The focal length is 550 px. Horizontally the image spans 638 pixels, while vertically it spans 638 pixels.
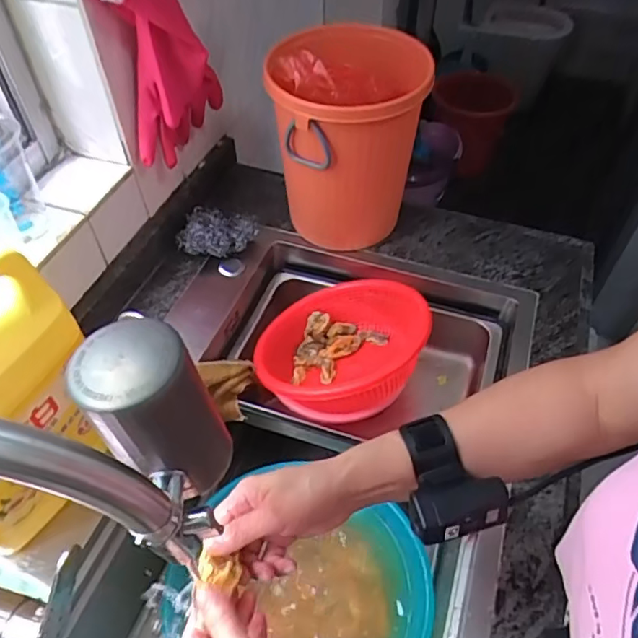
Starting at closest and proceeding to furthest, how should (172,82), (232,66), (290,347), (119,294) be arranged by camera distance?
(172,82) < (119,294) < (290,347) < (232,66)

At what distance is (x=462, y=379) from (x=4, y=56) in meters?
0.699

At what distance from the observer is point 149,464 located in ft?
0.982

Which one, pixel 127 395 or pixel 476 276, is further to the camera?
pixel 476 276

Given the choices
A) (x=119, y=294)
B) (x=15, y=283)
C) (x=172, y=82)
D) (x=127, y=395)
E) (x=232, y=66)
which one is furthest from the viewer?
(x=232, y=66)

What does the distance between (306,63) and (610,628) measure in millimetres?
567

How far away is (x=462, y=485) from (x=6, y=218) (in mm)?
497

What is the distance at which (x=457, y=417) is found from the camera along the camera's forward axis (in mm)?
425

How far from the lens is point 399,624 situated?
2.022 ft

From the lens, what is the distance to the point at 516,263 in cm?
78.9

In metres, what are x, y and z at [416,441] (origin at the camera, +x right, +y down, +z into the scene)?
(0.073, 0.092, 0.411)

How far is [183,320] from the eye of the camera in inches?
27.47

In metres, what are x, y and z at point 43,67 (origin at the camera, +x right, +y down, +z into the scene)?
(-0.313, -0.286, 0.623)

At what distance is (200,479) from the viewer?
0.331 meters

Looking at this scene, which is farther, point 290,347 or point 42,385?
point 290,347

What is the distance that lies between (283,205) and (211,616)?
2.082 ft

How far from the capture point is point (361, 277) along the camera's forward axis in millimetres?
795

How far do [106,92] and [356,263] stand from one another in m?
0.382

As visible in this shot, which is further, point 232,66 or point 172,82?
point 232,66

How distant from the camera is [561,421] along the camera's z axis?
409mm

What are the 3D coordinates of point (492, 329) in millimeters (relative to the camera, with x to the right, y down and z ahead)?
(241, 15, 759)

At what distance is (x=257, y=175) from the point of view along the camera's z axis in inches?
35.12

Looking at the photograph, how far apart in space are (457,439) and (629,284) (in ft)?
4.184
